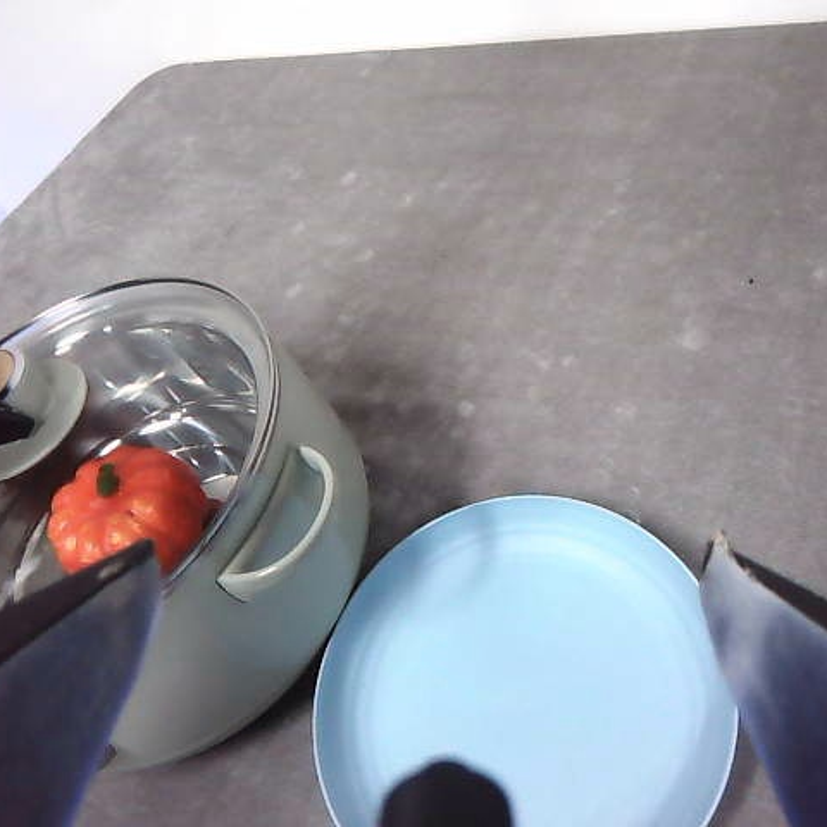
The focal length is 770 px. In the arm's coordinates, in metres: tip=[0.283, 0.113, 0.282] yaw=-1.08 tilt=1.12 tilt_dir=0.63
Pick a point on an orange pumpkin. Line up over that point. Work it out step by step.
Orange pumpkin: pixel (130, 503)
Going straight down, the gripper lands: below the image
Offset right in the image ~ -0.208 m
Offset up in the image ~ 0.163 m
Image right, in the arm's axes = (cos(yaw), sin(yaw)) = (cos(-1.08), sin(-1.08)) = (0.471, -0.882)
Image up, in the arm's axes = (-sin(yaw), cos(yaw)) = (0.882, 0.471)
Move = offset right * image right + offset up * image up = -0.208 * (0.471, -0.882) + 0.163 * (0.882, 0.471) = (0.046, 0.260) m
Goal = tip + move = (0.283, 0.113) + (0.046, 0.260) = (0.329, 0.373) m
Distance to move = sqrt(0.046**2 + 0.260**2) = 0.264 m
Lined up already (within 0.02 m)? 0.264 >= 0.02, so no
